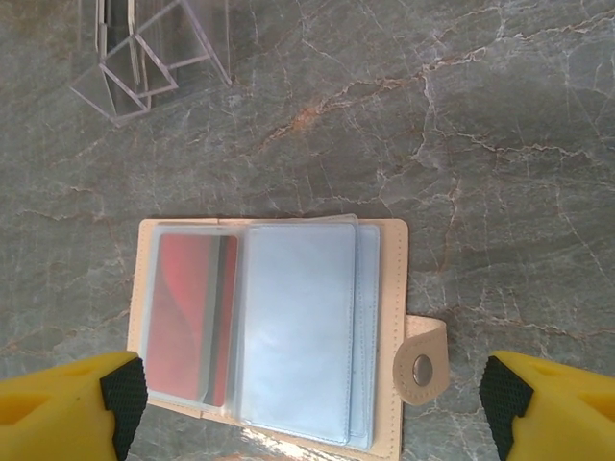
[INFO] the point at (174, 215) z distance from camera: 22 cm
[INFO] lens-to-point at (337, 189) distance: 18 cm
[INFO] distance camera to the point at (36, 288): 27 cm
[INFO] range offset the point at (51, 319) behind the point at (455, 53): 9 cm
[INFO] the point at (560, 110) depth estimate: 15 cm
